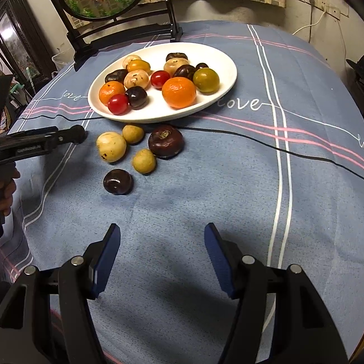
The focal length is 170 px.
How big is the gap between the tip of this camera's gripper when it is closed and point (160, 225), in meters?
0.037

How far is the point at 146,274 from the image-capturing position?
14.4 centimetres

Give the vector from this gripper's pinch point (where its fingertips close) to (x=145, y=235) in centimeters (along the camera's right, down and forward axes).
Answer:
(-2.3, 1.6, 3.4)

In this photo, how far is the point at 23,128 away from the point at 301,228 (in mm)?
616

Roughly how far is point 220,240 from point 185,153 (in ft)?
0.410

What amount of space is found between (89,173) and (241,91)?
255mm

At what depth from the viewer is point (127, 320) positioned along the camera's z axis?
12.3cm

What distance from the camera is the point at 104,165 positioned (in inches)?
8.40

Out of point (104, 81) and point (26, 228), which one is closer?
point (26, 228)

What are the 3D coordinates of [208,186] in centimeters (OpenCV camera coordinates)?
(2.8, 0.4, 17.5)

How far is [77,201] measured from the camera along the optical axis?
19.2cm

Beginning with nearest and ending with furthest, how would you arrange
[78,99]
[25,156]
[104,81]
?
[25,156], [104,81], [78,99]

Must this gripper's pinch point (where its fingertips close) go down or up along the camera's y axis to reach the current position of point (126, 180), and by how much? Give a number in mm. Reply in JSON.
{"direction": "up", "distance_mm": 40}

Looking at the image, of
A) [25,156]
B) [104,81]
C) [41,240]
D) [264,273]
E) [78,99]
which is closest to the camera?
[264,273]

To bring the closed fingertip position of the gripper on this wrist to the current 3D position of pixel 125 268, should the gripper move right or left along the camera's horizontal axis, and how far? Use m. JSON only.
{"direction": "left", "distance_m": 0.041}

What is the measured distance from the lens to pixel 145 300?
5.26 inches

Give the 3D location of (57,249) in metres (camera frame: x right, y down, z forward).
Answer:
(-0.154, 0.086, 0.163)

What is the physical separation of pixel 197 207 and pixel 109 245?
9.8cm

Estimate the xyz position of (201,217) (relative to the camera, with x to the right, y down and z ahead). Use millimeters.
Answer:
(19, 34, 162)

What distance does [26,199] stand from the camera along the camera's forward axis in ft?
0.665

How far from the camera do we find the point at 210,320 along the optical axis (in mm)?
118

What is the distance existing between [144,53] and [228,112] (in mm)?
251

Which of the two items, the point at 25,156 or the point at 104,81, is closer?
the point at 25,156

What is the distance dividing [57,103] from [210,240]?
17.87 inches

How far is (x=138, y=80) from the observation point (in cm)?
23.4

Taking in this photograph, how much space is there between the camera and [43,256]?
0.158 m

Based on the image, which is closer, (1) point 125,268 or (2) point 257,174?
(1) point 125,268
